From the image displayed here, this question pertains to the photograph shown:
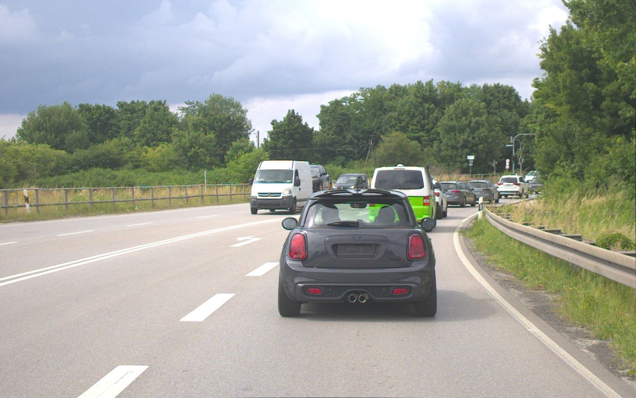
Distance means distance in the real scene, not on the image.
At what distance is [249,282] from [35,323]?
18.2 ft

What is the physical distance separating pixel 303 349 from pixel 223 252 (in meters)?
13.8

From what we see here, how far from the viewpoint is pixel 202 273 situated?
730 inches

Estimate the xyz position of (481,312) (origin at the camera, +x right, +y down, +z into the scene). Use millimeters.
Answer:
(1922, 1350, 13161)

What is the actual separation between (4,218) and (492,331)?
95.9ft

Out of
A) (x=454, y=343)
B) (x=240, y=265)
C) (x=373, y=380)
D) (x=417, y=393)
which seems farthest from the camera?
(x=240, y=265)

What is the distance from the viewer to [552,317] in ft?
41.6

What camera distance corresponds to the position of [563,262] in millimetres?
16398

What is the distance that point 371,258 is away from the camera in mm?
11679

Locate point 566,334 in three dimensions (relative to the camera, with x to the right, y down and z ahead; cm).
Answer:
(247, 137, 1120)

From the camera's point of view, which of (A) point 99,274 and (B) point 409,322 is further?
(A) point 99,274

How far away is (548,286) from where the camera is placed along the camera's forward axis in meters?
15.8

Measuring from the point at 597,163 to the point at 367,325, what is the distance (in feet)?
117

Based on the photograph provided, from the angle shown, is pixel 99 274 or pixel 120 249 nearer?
pixel 99 274

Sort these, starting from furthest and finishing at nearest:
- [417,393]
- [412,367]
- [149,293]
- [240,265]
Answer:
[240,265]
[149,293]
[412,367]
[417,393]

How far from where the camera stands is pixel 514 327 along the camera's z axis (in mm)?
11780

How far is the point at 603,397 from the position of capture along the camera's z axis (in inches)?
315

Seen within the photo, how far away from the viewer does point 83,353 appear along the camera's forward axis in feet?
32.8

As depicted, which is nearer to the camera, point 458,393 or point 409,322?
point 458,393

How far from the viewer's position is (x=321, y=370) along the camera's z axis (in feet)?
30.0

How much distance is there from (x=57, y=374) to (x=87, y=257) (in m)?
13.8

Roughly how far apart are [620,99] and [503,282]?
29044 millimetres

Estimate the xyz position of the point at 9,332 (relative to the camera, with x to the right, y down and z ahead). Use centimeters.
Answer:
(-304, 135, 1125)
